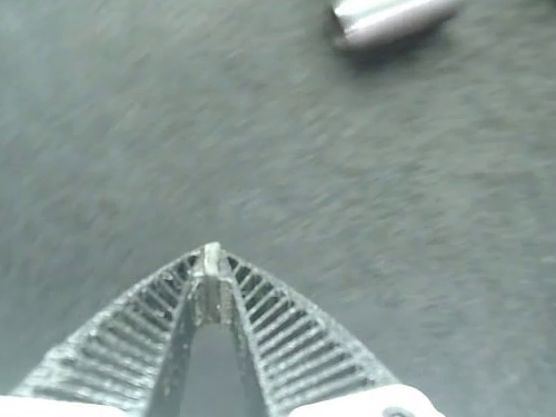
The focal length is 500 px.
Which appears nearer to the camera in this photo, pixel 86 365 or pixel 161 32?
pixel 86 365

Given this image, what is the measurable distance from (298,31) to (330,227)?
0.059 meters

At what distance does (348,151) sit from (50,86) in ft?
0.292

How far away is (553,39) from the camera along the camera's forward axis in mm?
154

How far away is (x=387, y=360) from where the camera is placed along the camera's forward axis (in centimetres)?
14.5

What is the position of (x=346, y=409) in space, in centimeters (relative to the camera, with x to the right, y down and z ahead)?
(1.0, 3.0, 7.8)

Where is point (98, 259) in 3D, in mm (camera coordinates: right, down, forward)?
(-50, 14, 142)

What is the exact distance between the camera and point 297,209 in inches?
5.75

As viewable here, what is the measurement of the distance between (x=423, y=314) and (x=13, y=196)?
120 mm

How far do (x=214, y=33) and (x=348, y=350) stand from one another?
0.100 metres

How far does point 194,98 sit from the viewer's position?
0.146m

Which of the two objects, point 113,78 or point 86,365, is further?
point 113,78

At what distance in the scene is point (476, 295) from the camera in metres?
0.148

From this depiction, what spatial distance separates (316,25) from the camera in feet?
0.491

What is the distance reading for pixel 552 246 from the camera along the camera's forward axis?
150 millimetres

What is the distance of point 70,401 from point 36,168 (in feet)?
0.274

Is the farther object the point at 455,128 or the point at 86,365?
the point at 455,128

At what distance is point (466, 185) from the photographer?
150mm

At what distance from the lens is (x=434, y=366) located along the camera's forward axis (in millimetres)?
146

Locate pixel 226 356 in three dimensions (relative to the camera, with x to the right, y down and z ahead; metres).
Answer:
(-0.014, 0.041, 0.142)

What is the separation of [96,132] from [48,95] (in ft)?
0.059
